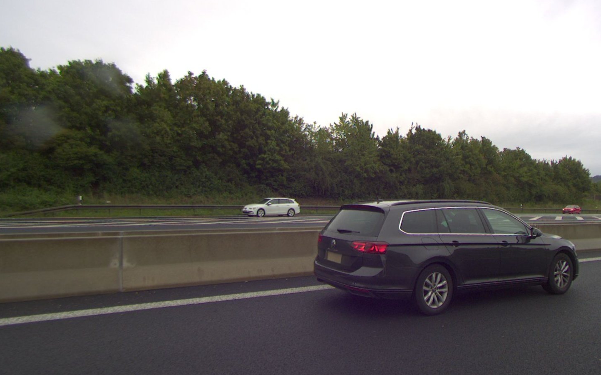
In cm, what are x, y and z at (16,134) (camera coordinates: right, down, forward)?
(-2071, -372, 3162)

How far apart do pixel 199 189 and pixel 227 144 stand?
499cm

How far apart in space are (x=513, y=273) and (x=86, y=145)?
34.2 m

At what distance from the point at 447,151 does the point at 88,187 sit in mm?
46090

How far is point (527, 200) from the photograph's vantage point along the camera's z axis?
7204cm

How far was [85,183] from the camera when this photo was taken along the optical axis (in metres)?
33.1

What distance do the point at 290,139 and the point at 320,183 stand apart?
7.05 metres

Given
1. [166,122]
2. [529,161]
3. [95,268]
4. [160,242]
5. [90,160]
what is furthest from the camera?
[529,161]

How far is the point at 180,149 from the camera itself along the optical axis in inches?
1479

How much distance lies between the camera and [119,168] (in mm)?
34957

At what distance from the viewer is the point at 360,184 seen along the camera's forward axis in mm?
48092

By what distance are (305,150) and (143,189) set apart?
1926cm

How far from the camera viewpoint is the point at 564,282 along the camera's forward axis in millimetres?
6941

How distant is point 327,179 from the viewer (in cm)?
4547

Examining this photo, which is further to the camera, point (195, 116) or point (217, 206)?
point (195, 116)

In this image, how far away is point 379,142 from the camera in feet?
182

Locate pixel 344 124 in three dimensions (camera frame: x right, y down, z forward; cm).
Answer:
(536, -735, 4958)

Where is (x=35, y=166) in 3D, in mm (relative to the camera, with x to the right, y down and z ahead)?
(-19163, -1436, 31138)

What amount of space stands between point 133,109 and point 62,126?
20.9ft

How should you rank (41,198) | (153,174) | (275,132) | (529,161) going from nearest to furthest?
(41,198), (153,174), (275,132), (529,161)

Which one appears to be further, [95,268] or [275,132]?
[275,132]

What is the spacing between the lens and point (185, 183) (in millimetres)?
37584

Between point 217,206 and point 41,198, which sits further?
point 217,206
